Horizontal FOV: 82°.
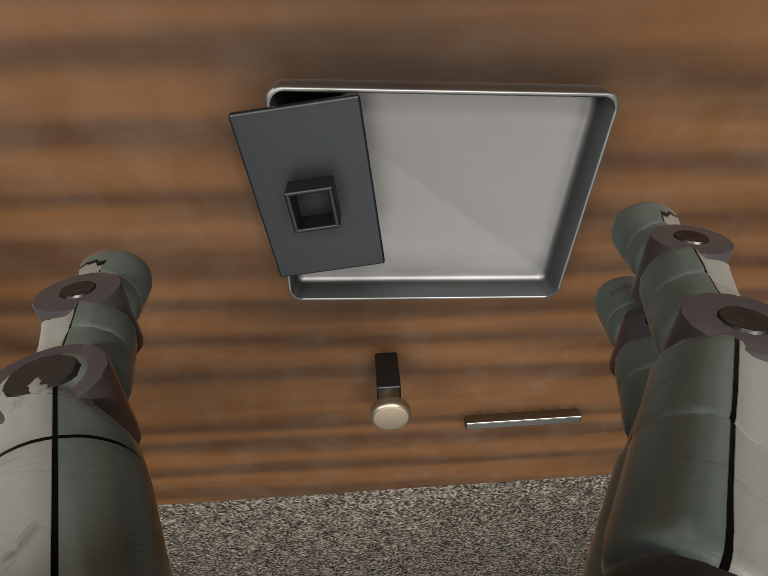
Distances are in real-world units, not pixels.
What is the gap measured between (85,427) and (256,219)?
28.7 centimetres

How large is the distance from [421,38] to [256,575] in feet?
10.241

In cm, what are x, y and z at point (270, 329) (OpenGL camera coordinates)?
(-10.4, -3.8, -40.6)

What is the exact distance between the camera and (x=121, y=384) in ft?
0.292

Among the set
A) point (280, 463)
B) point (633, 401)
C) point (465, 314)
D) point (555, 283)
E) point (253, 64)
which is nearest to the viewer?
point (633, 401)

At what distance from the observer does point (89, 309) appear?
97mm

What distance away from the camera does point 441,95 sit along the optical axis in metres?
0.291

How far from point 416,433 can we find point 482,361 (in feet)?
0.425

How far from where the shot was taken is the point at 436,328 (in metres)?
0.416

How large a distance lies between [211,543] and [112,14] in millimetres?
2733

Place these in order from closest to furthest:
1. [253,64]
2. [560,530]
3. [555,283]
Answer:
[253,64]
[555,283]
[560,530]

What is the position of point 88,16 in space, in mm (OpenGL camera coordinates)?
(-173, 159, -258)

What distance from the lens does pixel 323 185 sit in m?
0.273

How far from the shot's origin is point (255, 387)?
1.476 ft

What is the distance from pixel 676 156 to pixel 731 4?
95 mm

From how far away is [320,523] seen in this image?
7.599ft

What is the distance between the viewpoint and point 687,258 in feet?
0.290

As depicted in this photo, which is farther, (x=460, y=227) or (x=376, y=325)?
(x=376, y=325)

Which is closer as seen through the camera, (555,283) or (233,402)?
(555,283)

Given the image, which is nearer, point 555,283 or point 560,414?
point 555,283

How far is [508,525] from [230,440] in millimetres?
2412

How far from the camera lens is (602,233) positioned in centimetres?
36.4

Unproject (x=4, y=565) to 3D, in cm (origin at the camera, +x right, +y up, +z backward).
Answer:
(-4.2, -3.1, -4.9)
